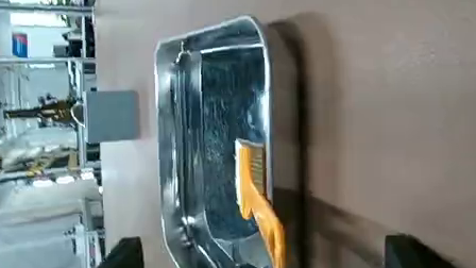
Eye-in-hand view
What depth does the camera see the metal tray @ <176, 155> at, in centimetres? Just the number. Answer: 42.0
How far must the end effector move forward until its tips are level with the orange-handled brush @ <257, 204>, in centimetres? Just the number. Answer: 3.2
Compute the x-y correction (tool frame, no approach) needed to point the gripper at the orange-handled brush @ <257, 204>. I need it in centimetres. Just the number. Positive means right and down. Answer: (-0.7, +0.0)
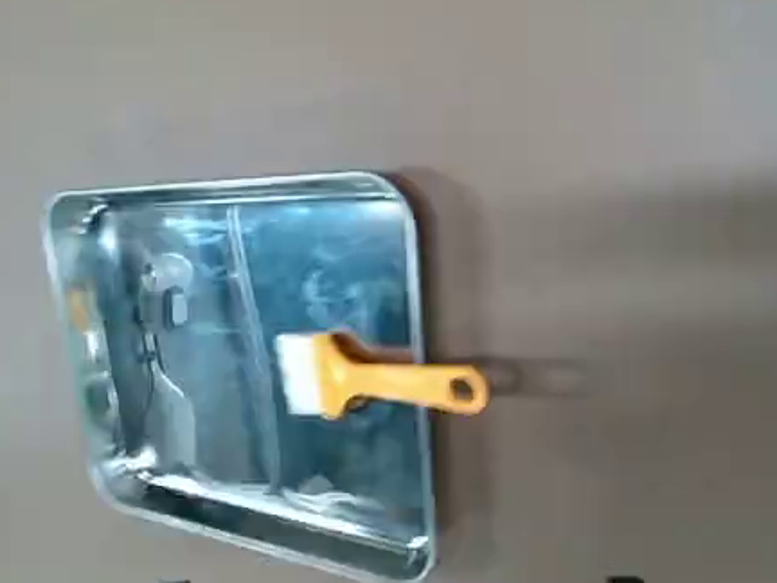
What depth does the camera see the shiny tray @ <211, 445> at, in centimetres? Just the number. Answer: 43.0
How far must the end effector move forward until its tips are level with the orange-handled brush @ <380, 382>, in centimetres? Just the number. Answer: 17.4
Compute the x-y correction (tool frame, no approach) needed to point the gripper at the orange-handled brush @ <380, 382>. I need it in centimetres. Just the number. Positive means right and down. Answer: (-2.2, -1.4)
